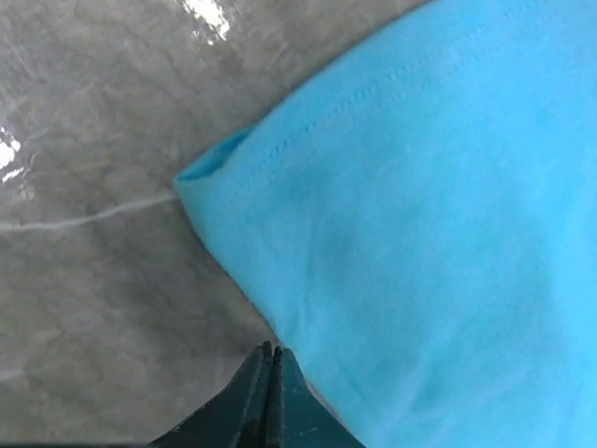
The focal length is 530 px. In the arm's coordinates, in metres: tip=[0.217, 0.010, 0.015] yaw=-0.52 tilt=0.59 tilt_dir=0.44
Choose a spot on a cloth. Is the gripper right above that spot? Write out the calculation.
Cloth: at (475, 224)
Where the gripper would land: (267, 347)
Gap right in the picture ≈ 0.064 m
Gap up in the picture ≈ 0.032 m
Picture right, in the arm's axes = (cos(yaw), sin(yaw)) = (cos(-0.52), sin(-0.52)) = (0.868, -0.497)
Picture up, in the arm's axes = (-sin(yaw), cos(yaw)) = (0.497, 0.868)
Move = gap right * picture right + gap up * picture up = 0.064 * (0.868, -0.497) + 0.032 * (0.497, 0.868) = (0.071, -0.004) m
Goal = tip + move = (0.217, 0.010) + (0.071, -0.004) = (0.288, 0.006) m
Distance to move = sqrt(0.071^2 + (-0.004)^2) = 0.071 m
Lined up (within 0.02 m)? 0.071 >= 0.02, so no
